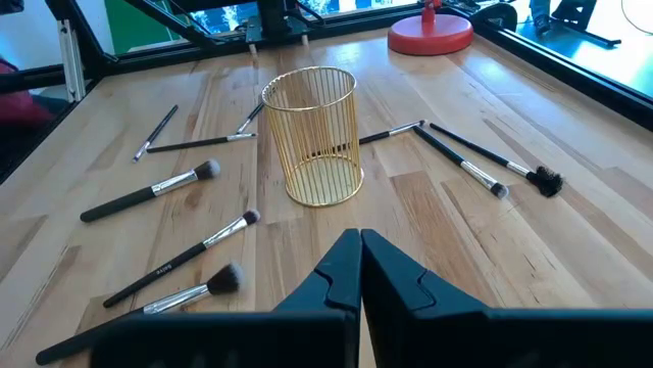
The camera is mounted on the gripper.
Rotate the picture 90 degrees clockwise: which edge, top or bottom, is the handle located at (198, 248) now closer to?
top
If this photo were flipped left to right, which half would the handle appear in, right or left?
right
